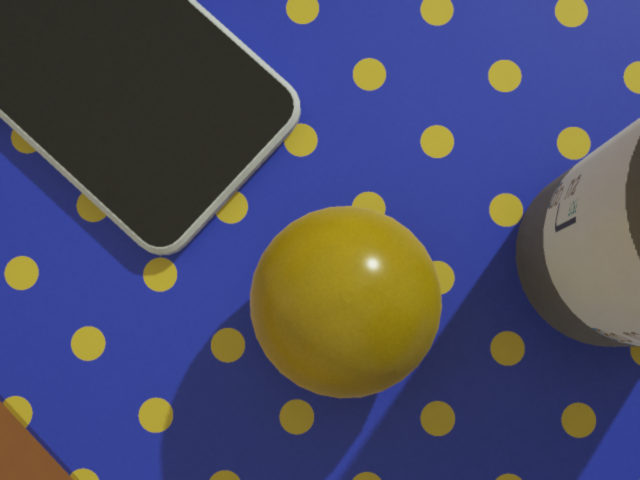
In this picture, how far from the camera is the ball at pixel (345, 302)? Answer: In this image, the depth of the ball at pixel (345, 302) is roughly 26 cm.
Quick one: the point at (160, 154) nearer the lens than the point at (386, 235)? Answer: No.
How far away from the viewer does the point at (562, 182) sit? Answer: The point at (562, 182) is at a depth of 28 cm.
Please determine how far apart the ball at pixel (345, 302) and the point at (239, 267) are. Answer: Going straight from the ball at pixel (345, 302) to the point at (239, 267) covers 7 cm.
Camera distance of the point at (500, 237)? Answer: Relative to the camera, the point at (500, 237) sits at a depth of 32 cm.
What is the Euclidean distance between the point at (562, 182) and the point at (325, 113)? Answer: The point at (325, 113) lies at a distance from the point at (562, 182) of about 9 cm.
